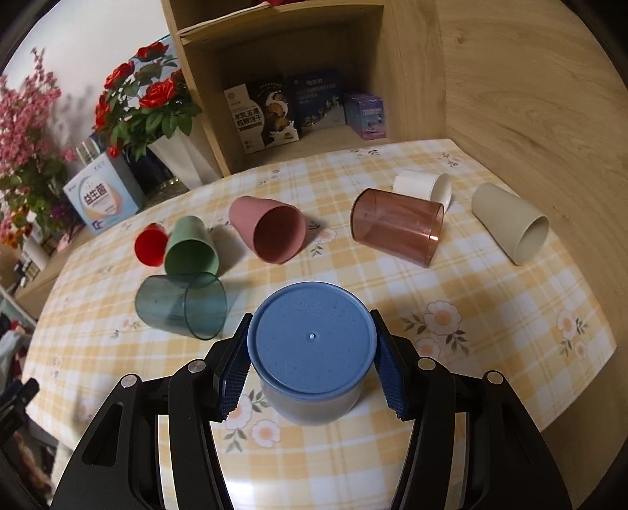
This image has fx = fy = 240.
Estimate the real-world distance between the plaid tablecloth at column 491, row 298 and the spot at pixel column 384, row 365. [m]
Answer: 0.200 meters.
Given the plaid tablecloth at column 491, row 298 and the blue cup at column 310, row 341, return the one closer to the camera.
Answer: The blue cup.
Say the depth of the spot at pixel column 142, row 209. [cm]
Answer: 62.1 centimeters.
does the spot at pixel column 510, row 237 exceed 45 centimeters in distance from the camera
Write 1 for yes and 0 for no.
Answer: 0
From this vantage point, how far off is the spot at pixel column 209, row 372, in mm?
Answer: 71 millimeters.
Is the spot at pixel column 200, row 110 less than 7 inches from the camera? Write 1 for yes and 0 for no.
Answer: 0
